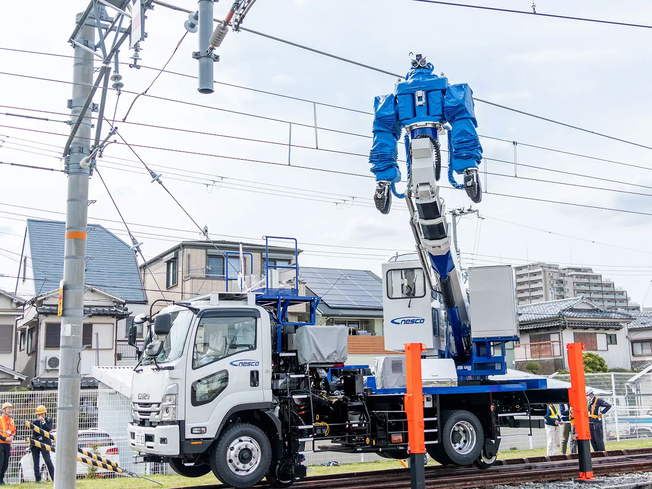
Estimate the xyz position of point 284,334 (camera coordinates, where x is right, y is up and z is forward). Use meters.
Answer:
(-0.71, -1.55, 11.93)

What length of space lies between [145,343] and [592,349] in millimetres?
35583

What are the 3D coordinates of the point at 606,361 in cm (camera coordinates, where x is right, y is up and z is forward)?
(1715, -713, 4183)

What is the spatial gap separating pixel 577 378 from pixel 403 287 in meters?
3.77

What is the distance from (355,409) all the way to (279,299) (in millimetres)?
2326

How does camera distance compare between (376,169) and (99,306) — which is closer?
(376,169)

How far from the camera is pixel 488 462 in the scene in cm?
1292

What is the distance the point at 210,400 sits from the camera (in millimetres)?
10656

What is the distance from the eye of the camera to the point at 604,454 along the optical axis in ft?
46.7

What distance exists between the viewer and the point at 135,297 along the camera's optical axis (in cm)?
3535

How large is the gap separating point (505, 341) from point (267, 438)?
4.92 meters

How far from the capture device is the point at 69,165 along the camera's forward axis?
34.1ft

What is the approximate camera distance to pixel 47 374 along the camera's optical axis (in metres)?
30.2

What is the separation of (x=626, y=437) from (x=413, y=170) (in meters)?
16.7

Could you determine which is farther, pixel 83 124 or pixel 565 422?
pixel 565 422

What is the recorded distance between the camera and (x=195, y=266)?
3374 centimetres

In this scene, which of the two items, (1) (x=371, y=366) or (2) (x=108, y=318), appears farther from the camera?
(2) (x=108, y=318)

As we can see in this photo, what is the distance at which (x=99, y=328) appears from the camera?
31179mm

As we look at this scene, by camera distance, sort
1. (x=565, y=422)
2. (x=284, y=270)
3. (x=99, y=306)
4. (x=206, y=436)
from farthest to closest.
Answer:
1. (x=99, y=306)
2. (x=565, y=422)
3. (x=284, y=270)
4. (x=206, y=436)

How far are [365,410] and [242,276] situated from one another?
3.23m

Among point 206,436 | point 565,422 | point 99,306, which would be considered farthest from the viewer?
point 99,306

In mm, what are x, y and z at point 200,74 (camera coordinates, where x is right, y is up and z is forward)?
(-1467, 2001, 8235)

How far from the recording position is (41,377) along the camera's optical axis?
2992 centimetres
